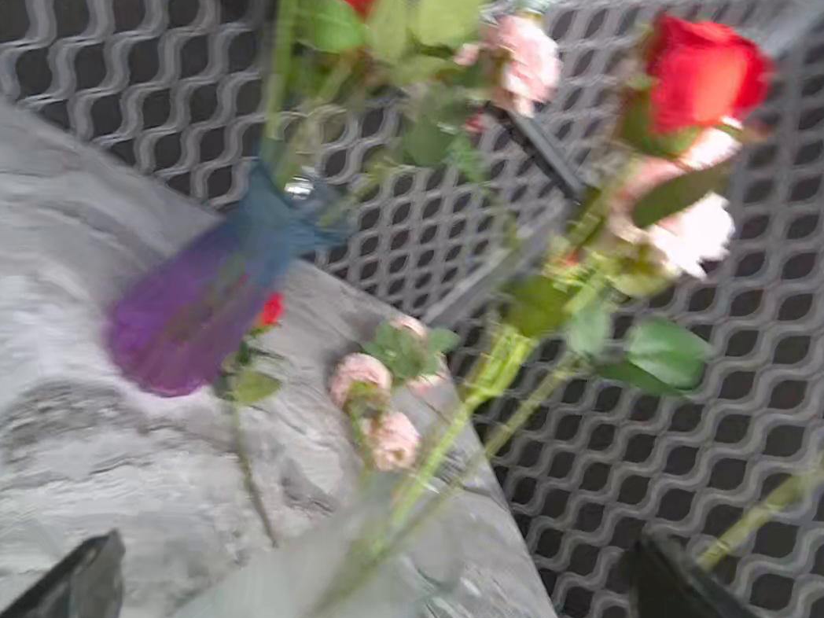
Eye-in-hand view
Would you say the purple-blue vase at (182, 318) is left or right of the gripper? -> Left.
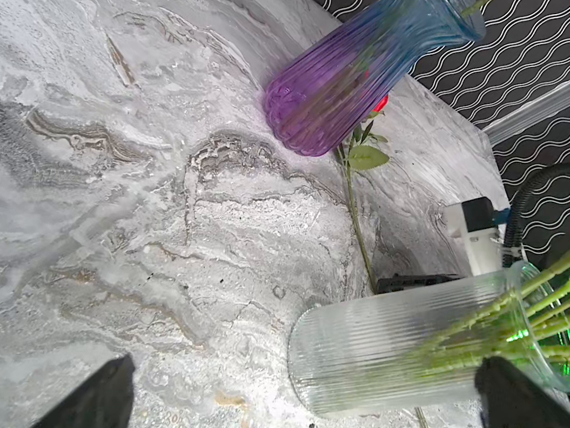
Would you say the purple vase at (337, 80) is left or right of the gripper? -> Right.
